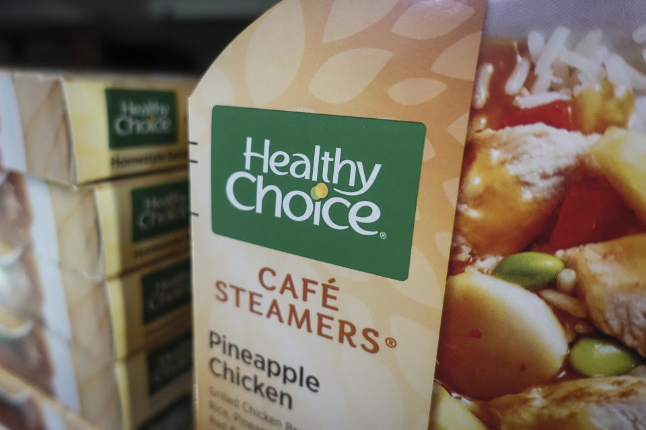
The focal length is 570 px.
Using depth, how far is the spot at <502, 222> from the healthy choice logo located at <318, 185>? 2.5 cm
Tell me whether the spot at <208, 284> is closer to the camera than the spot at <488, 323>. Yes or no? no
distance from camera to the healthy choice logo located at <318, 185>? 8.0 cm
What's the distance from my viewpoint to the spot at <369, 146>? 7.6 cm
Please estimate how far the spot at <488, 323> lies from the spot at <208, 284>. 4.6 cm
camera to the spot at <502, 222> distance pls 7.1 cm
